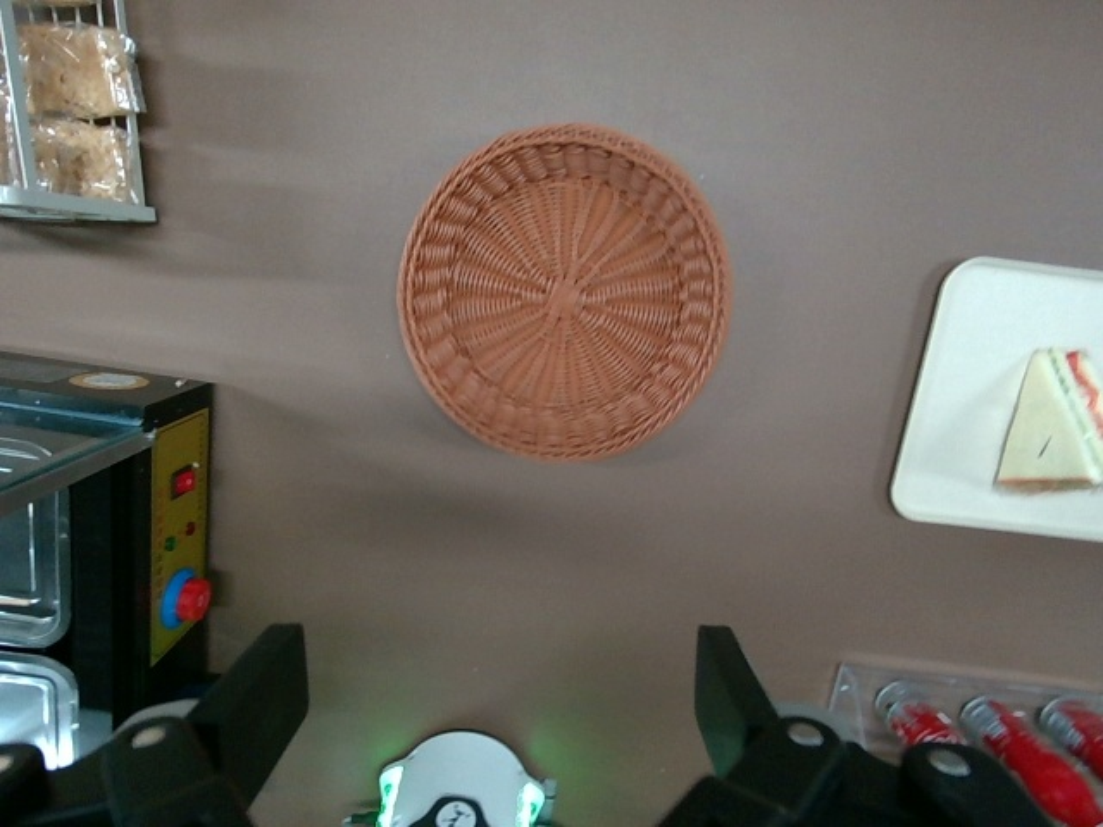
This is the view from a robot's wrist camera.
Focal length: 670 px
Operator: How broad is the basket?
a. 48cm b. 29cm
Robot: b. 29cm
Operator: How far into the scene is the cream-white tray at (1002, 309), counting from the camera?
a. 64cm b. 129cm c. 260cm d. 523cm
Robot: a. 64cm
